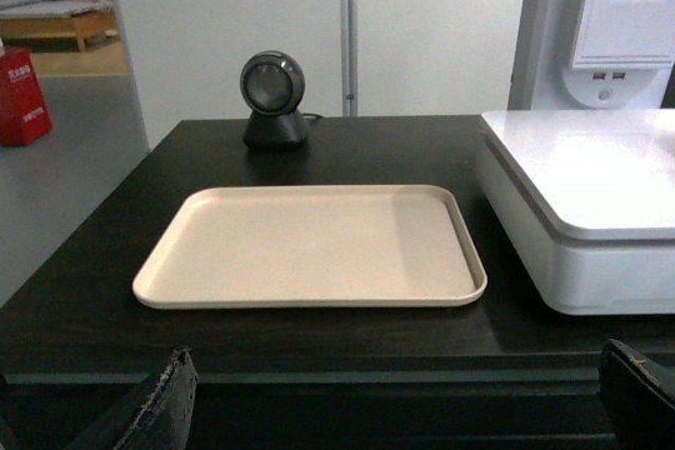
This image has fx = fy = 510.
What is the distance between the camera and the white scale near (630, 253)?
34.8 cm

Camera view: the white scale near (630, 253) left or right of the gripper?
right

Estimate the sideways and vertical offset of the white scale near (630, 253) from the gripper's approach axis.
right: 18.7 cm, then down: 11.2 cm

